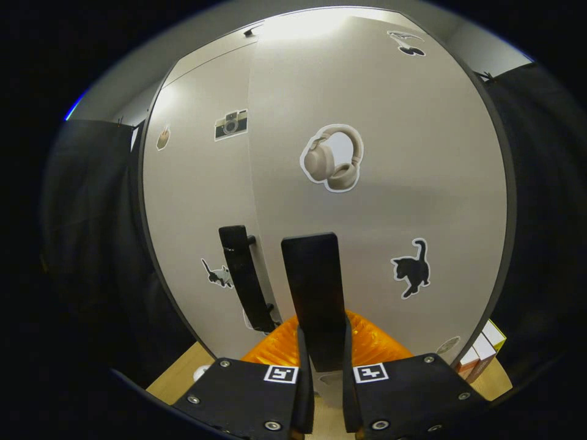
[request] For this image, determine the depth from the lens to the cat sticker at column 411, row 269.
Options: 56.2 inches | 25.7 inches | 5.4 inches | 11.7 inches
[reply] 5.4 inches
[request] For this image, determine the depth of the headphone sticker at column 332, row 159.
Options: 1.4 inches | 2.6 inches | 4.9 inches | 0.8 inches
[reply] 4.9 inches
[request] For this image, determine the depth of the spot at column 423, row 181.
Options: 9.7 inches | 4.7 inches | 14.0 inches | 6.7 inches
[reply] 4.7 inches
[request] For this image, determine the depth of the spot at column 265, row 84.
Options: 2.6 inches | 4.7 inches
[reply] 4.7 inches
